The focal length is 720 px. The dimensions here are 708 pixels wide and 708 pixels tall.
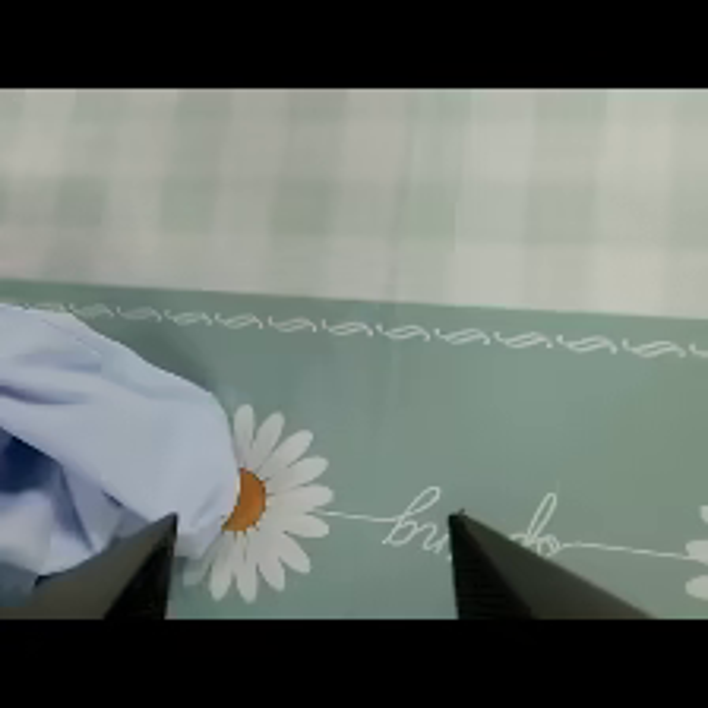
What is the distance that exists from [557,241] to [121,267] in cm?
28.7

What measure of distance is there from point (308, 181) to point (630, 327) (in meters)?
0.221

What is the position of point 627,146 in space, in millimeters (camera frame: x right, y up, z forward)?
(192, 148, 436)

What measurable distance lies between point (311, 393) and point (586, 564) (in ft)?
0.618

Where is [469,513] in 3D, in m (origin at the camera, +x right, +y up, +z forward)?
(0.095, -0.070, 0.424)

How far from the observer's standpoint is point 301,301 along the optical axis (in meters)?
0.469

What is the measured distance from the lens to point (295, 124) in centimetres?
48.7

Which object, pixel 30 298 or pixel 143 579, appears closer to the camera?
pixel 143 579

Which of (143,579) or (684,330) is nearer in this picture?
(143,579)

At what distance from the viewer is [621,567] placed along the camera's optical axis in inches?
15.78

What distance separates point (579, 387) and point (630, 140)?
15.3 cm

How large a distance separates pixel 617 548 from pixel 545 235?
188 mm

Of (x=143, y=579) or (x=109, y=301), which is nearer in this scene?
(x=143, y=579)

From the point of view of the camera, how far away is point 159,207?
1.647ft

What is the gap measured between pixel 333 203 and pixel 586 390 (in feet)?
0.646

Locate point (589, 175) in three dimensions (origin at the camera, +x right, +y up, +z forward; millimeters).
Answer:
(170, 132, 439)

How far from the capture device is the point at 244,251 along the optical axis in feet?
1.586

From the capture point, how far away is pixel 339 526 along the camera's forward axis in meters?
0.440

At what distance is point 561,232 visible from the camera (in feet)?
1.438

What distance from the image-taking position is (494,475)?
1.393ft

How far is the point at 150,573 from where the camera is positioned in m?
0.169
